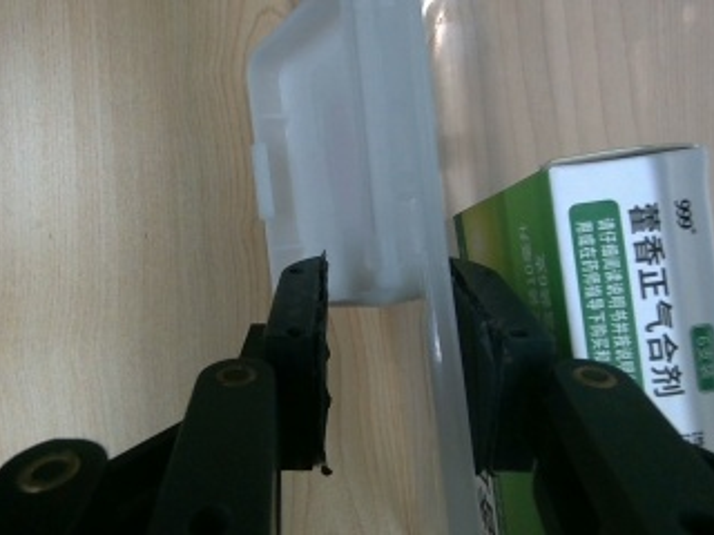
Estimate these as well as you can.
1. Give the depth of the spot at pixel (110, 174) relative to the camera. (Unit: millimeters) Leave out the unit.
174
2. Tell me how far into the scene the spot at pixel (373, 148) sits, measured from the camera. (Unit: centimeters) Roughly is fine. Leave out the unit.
8
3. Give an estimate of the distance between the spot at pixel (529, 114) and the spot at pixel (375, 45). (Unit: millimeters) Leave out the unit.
128
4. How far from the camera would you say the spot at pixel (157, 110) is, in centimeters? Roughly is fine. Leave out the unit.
18
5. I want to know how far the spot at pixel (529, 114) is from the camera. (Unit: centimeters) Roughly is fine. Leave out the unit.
18
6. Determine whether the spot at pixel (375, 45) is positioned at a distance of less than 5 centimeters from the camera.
No
